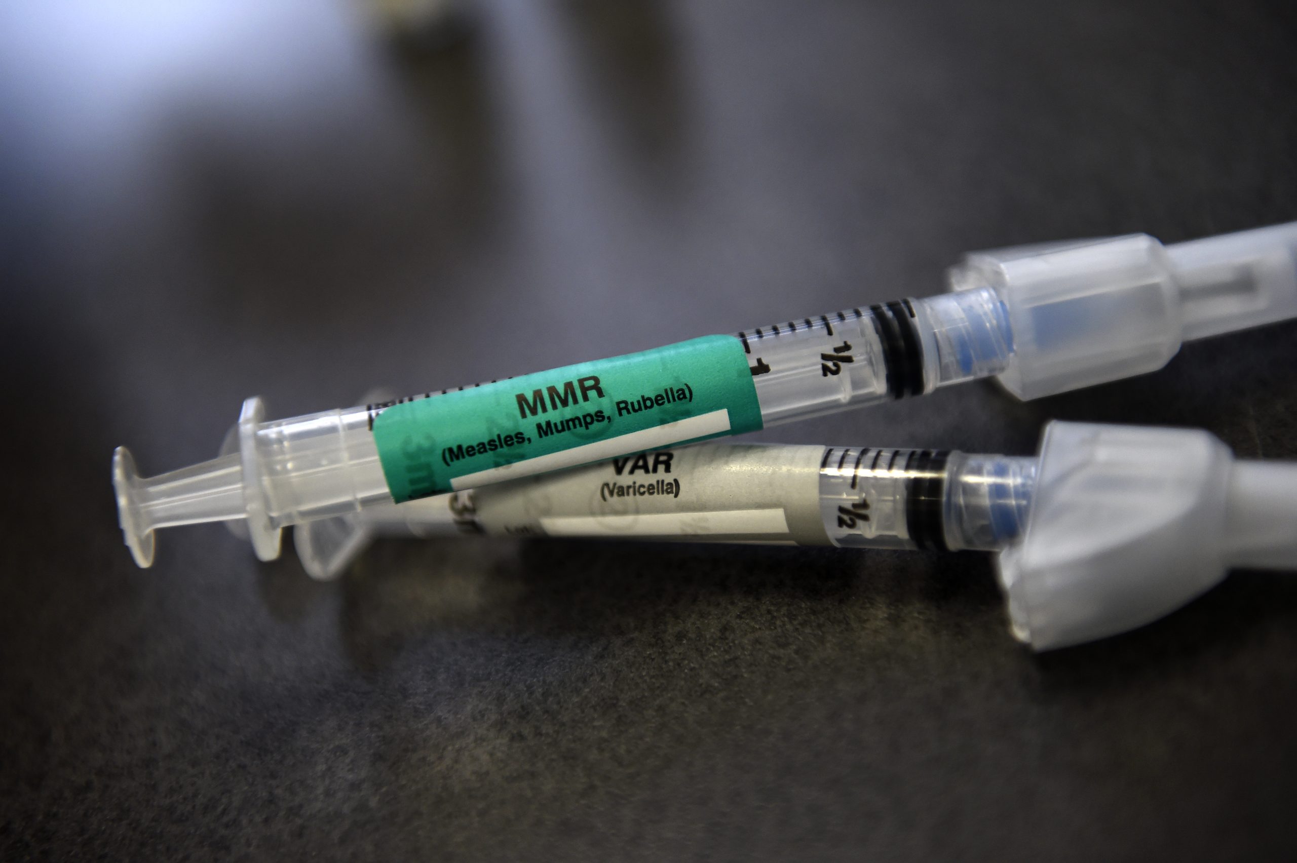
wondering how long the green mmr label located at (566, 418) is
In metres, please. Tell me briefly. Physically, the green mmr label located at (566, 418) is about 0.037 m in length.
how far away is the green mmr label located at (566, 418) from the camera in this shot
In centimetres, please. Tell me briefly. Looking through the camera, the green mmr label located at (566, 418) is about 13.8 cm away.
